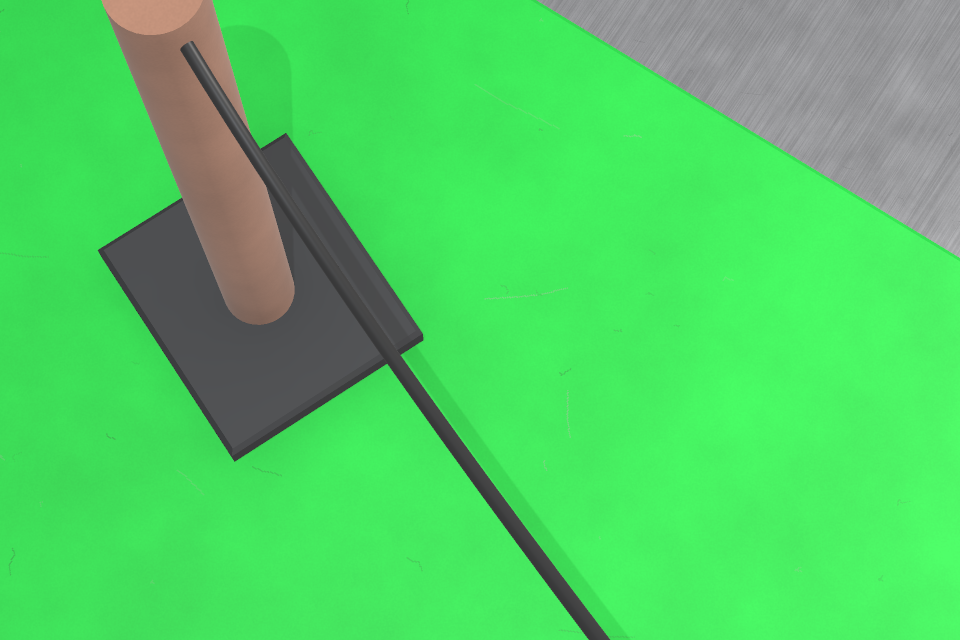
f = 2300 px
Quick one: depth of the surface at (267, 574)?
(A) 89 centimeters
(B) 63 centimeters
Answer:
A
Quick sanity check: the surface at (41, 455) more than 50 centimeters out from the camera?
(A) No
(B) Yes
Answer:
B
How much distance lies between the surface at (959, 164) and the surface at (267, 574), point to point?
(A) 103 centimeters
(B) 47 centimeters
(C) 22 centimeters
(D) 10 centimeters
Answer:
A
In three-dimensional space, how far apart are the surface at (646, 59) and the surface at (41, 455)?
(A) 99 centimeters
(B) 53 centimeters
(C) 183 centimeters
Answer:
A
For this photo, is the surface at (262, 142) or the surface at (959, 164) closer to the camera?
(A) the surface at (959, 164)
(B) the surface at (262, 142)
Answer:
B
